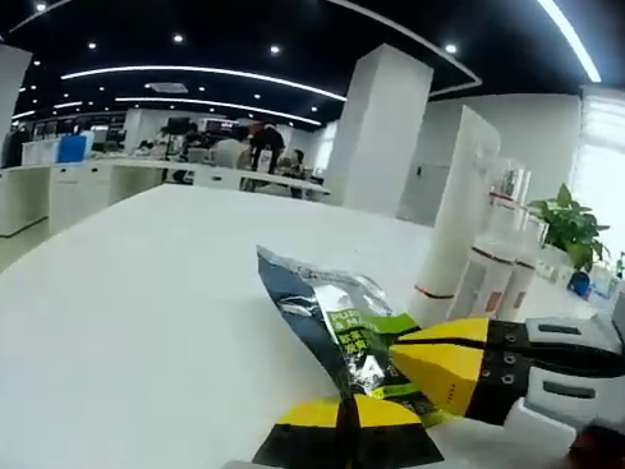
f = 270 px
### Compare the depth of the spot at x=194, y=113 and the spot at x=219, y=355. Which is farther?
It would be the spot at x=194, y=113.

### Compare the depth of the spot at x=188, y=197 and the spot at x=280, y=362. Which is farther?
It would be the spot at x=188, y=197.

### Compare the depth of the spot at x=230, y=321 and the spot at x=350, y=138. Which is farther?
It would be the spot at x=350, y=138.

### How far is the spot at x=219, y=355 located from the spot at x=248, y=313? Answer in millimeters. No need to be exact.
Approximately 49 mm.

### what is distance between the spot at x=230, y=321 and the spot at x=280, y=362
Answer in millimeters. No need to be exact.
I'd say 46 mm.

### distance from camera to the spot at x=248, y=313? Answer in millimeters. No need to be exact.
Estimated at 175 mm.

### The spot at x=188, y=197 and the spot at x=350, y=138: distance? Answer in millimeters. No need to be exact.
About 2297 mm apart.

